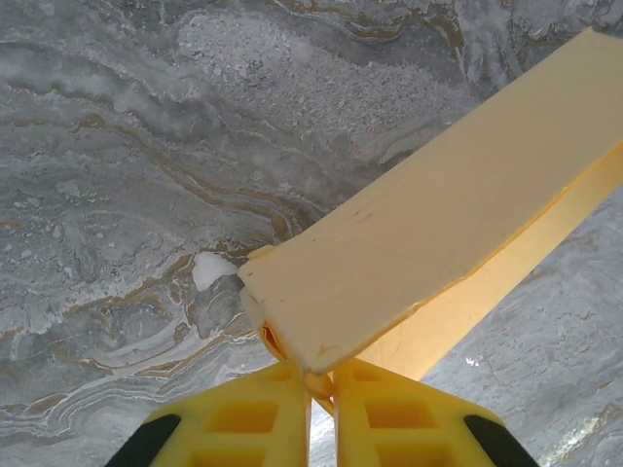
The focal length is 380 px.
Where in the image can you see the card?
(438, 244)

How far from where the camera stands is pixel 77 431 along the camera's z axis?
0.175 meters

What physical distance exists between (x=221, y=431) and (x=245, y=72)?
0.598ft

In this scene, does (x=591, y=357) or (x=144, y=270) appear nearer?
(x=144, y=270)

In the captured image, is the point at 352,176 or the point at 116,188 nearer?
the point at 116,188

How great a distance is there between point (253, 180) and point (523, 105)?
127 mm

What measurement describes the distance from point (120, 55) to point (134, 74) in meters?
0.011

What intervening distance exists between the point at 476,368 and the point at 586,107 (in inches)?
6.45

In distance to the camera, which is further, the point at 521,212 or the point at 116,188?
the point at 116,188

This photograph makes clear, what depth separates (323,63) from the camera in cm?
21.2

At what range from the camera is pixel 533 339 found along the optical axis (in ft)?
0.775

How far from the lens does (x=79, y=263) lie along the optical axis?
17.8cm

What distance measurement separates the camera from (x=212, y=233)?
193 millimetres

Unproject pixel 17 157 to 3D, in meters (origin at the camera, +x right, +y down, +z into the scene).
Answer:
(-0.138, -0.035, 0.174)

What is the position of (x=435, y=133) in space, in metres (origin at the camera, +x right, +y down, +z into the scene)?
(0.071, -0.060, 0.226)

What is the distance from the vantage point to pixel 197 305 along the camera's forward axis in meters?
0.190

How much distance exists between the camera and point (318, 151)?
0.685 ft

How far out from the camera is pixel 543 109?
0.115 metres
